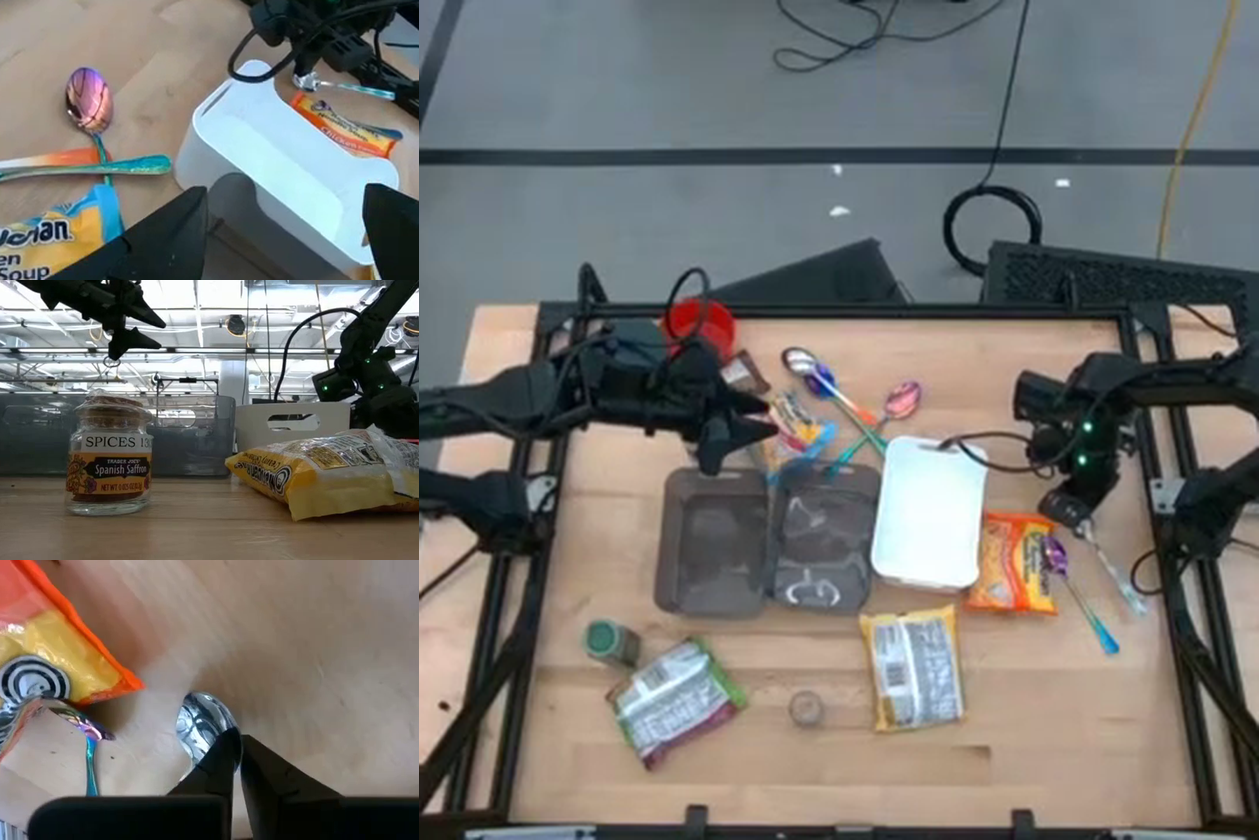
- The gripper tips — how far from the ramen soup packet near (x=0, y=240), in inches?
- 7.6 inches.
